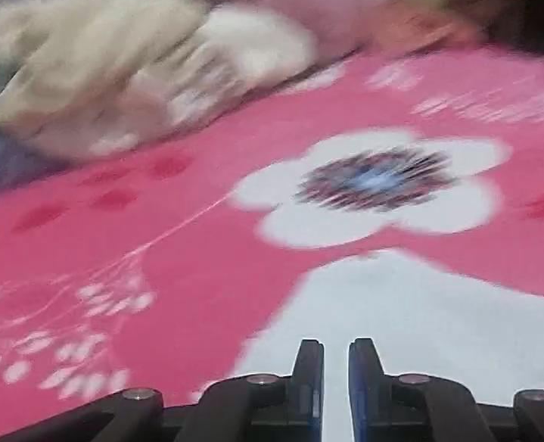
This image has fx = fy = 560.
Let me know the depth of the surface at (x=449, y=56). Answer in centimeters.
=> 73.6 cm.
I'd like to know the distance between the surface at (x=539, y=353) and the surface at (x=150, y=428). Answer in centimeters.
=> 20.7 cm.
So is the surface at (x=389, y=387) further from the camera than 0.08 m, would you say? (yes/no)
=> Yes.
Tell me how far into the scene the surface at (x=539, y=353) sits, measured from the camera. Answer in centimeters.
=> 23.1 cm.
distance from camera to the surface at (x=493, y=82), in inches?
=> 24.8 in.
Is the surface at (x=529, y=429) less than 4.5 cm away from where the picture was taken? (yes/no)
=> No.
